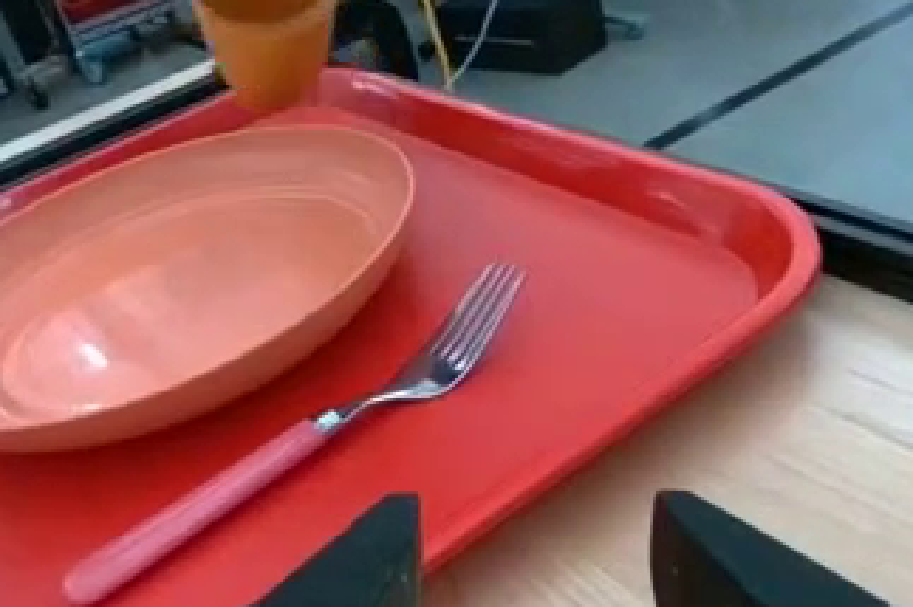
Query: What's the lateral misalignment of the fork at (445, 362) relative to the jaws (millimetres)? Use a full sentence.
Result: The lateral offset of the fork from the gripper fingertips is 11 mm left.
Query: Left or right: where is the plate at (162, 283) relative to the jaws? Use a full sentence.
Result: With the gripper as reference, the plate sits to the left.
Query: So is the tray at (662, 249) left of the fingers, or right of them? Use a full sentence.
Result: Relative to my fingers, the tray at (662, 249) is on my right.
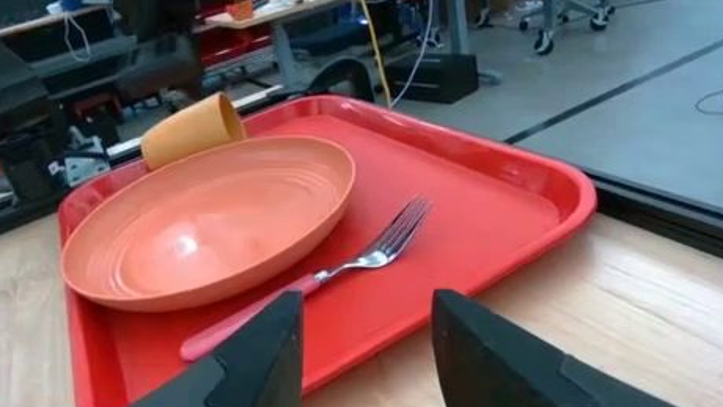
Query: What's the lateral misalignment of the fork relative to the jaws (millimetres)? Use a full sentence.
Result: The lateral offset of the fork from the gripper fingertips is 35 mm right.
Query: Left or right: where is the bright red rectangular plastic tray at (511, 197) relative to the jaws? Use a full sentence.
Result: With the gripper as reference, the bright red rectangular plastic tray sits to the right.
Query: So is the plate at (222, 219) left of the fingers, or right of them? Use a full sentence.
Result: Relative to my fingers, the plate is on my left.
